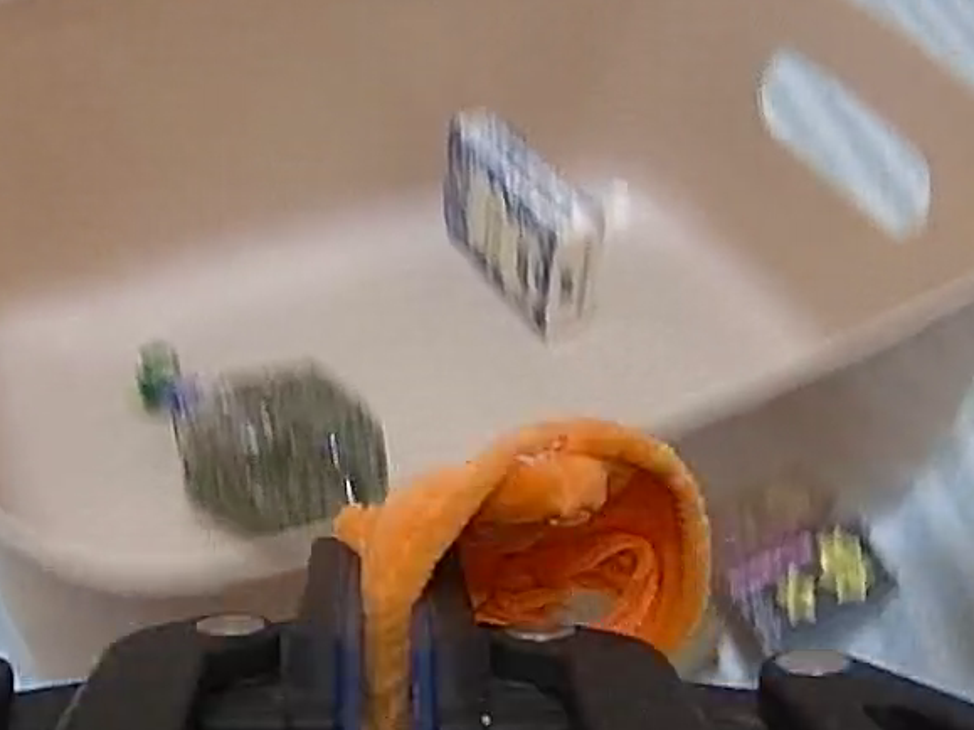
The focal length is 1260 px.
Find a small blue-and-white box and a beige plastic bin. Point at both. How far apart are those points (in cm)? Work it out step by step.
Small blue-and-white box: at (520, 221), depth ~ 38.8 cm
Beige plastic bin: at (939, 380), depth ~ 29.3 cm
Offset across the image ~ 10.6 cm
Depth offset = 38.8 - 29.3 = 9.5 cm
Straight-line distance = sqrt(offset across the image**2 + depth offset**2) = sqrt(10.6**2 + 9.5**2) = 14.2 cm
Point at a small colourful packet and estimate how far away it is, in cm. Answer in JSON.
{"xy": [808, 567], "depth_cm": 30.4}
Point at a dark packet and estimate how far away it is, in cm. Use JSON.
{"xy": [285, 446], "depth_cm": 32.4}
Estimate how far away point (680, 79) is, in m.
0.43
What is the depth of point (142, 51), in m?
0.35
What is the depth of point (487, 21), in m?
0.40
